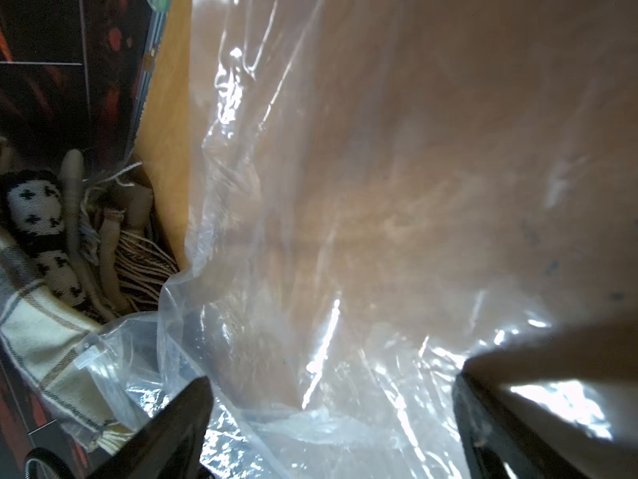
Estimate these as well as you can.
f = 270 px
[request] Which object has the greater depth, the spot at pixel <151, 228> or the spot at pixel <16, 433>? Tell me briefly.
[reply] The spot at pixel <16, 433> is deeper.
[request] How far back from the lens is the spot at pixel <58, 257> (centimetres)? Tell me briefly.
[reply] It's about 30.5 cm away.
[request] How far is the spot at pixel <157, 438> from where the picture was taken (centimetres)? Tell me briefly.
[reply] The camera is 6.9 cm from the spot at pixel <157, 438>.
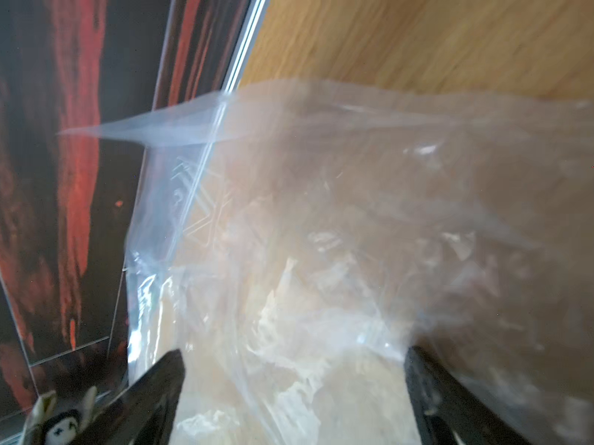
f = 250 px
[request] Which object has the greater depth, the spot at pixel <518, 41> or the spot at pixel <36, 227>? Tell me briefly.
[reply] The spot at pixel <36, 227> is deeper.
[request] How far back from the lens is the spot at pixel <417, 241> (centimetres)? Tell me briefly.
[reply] It's about 9.4 cm away.
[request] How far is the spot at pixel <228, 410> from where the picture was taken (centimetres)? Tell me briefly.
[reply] The camera is 20.0 cm from the spot at pixel <228, 410>.
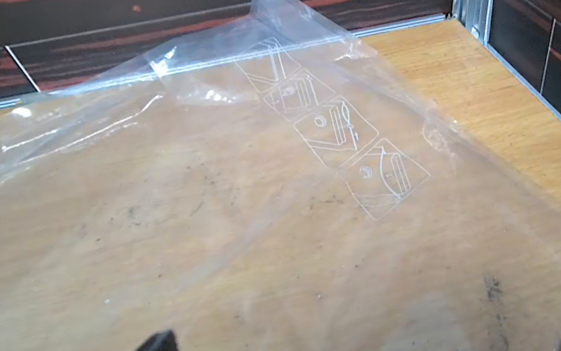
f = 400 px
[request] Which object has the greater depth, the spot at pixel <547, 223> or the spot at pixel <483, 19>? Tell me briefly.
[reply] The spot at pixel <483, 19> is deeper.
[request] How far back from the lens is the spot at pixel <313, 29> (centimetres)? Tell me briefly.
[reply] It's about 42.1 cm away.
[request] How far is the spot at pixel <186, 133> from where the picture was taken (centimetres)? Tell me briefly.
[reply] The camera is 35.3 cm from the spot at pixel <186, 133>.
